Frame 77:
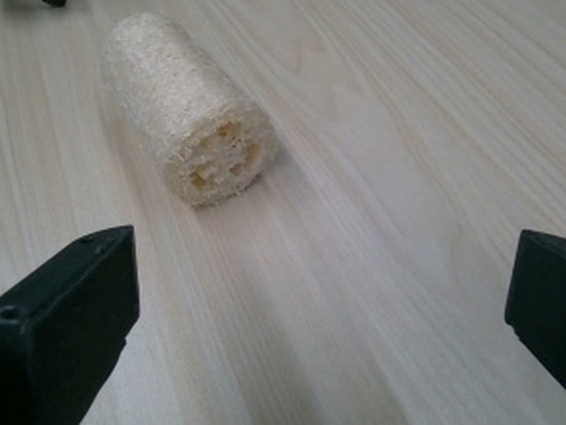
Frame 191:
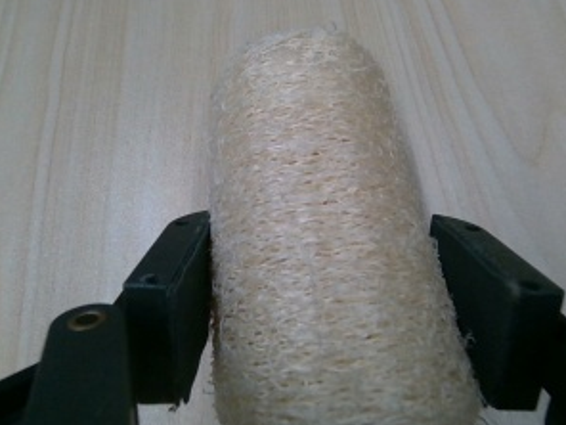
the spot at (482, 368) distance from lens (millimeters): 74
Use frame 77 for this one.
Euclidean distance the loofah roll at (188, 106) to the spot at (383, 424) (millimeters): 126
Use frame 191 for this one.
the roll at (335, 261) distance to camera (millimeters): 70
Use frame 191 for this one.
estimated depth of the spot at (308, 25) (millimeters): 153
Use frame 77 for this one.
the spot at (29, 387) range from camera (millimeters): 58
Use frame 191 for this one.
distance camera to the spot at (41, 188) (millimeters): 133
